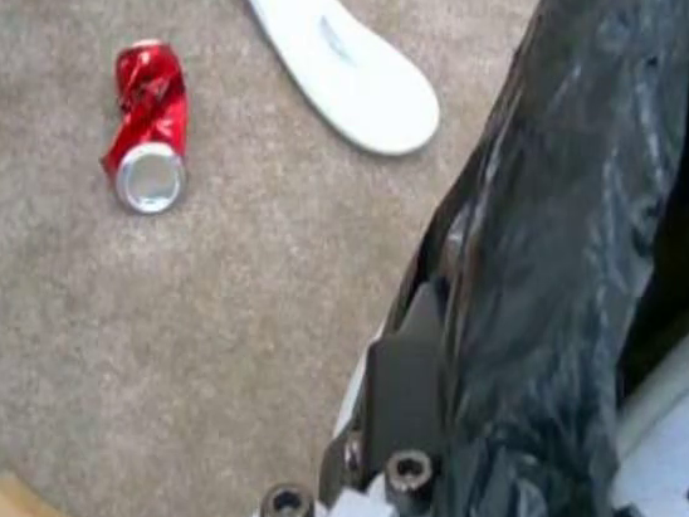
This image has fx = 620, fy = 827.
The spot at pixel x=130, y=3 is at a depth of 64.1cm.
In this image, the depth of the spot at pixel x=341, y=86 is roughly 61.1cm.
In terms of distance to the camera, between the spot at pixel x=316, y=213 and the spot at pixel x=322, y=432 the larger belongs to the spot at pixel x=316, y=213.
